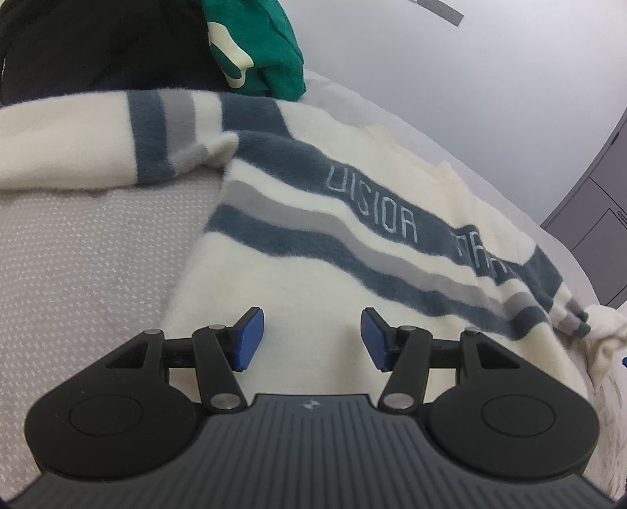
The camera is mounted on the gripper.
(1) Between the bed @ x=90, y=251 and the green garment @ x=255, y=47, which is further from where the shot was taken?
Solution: the green garment
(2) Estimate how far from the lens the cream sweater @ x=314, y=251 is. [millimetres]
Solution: 219 mm
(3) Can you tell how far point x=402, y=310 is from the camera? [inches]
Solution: 8.9 in
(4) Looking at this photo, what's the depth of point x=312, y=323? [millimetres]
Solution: 177 mm
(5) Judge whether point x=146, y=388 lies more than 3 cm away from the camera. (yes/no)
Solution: yes
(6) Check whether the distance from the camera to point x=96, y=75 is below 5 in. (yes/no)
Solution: no
